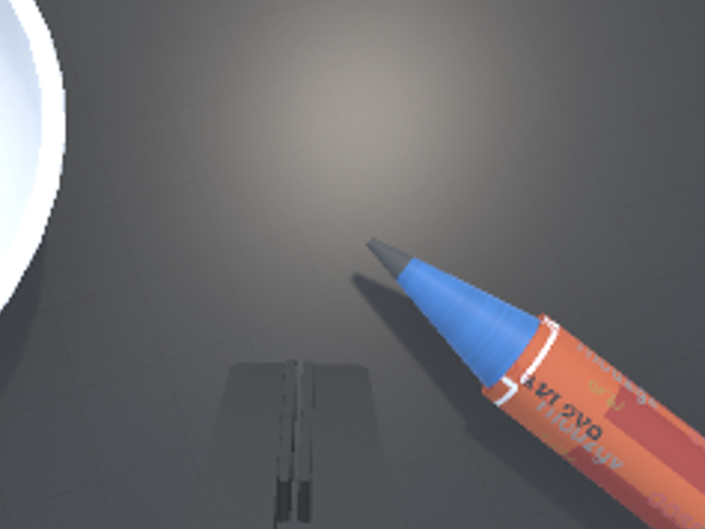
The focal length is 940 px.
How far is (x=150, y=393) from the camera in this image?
5.57 inches

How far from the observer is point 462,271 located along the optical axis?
0.507 ft

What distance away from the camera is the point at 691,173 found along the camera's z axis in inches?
6.55

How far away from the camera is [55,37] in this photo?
15.4 cm

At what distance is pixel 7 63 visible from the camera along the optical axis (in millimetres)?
137

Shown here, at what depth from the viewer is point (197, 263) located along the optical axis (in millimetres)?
148

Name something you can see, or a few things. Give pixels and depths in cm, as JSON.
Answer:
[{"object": "marker", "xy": [682, 485], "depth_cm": 13.5}]
